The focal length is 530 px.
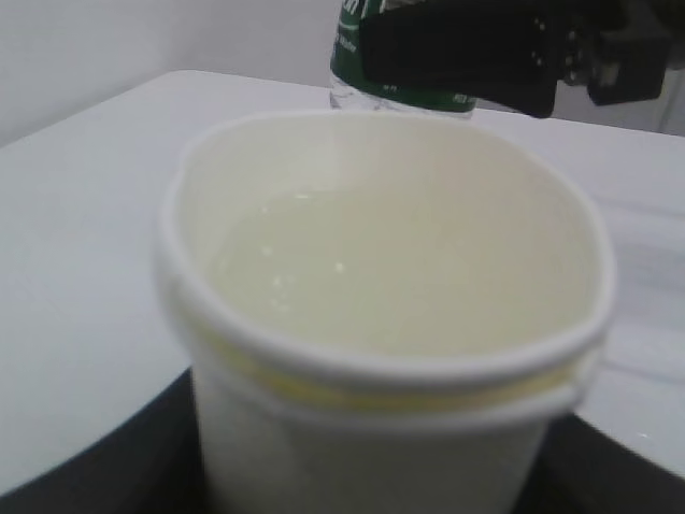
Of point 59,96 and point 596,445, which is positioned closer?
point 596,445

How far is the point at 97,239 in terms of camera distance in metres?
0.31

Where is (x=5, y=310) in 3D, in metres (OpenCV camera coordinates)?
(-0.160, 0.025, 0.255)

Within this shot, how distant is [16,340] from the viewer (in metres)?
0.24

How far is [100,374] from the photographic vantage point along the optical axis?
223mm

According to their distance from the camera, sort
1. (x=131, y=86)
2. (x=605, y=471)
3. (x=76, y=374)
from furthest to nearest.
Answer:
(x=131, y=86), (x=76, y=374), (x=605, y=471)

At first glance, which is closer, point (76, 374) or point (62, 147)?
point (76, 374)

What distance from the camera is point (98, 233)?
31.1cm

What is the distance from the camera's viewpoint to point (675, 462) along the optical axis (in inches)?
7.65

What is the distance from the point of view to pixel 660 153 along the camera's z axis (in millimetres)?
442

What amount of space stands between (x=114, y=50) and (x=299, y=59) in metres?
0.25

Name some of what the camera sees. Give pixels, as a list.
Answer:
- paper cup (384,322)
- water (354,268)

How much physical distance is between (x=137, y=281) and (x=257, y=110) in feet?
0.89

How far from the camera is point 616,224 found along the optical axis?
1.120 ft

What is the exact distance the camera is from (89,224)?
319mm

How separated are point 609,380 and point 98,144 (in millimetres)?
385

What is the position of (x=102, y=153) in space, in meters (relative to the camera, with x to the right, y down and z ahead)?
(-0.183, -0.079, 0.403)

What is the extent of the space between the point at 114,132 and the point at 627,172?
41.0 centimetres
